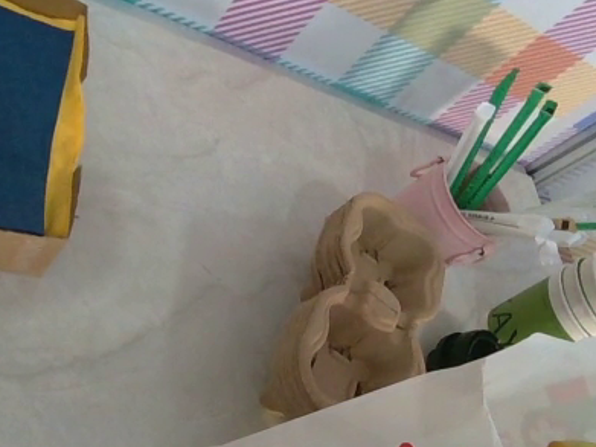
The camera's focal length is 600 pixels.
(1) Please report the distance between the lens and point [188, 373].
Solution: 42.4 centimeters.
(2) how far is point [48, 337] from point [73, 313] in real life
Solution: 2.5 centimeters.
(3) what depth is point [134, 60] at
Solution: 53.7 centimeters.
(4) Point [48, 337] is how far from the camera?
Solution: 37.3 centimeters.
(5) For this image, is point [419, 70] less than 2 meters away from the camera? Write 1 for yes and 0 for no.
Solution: 1
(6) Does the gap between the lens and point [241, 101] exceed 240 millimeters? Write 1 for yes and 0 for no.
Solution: 1
